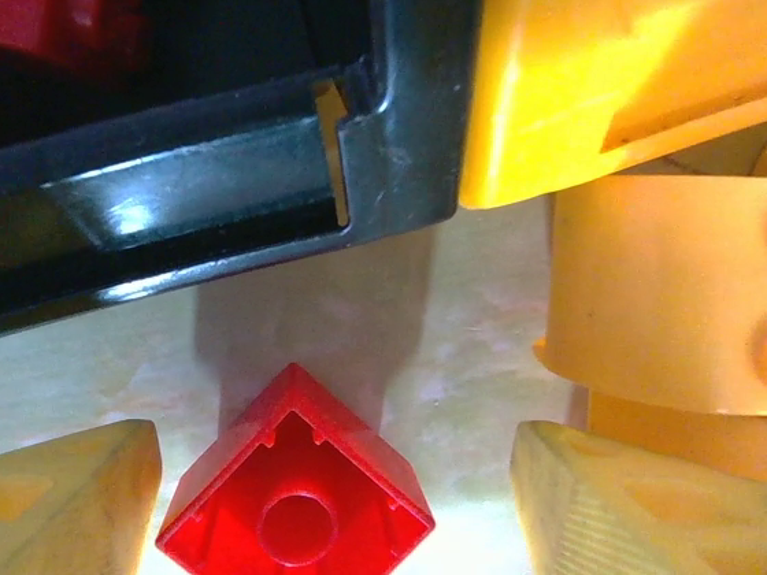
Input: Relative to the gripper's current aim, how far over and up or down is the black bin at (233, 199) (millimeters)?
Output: Left by 12 millimetres; up by 46 millimetres
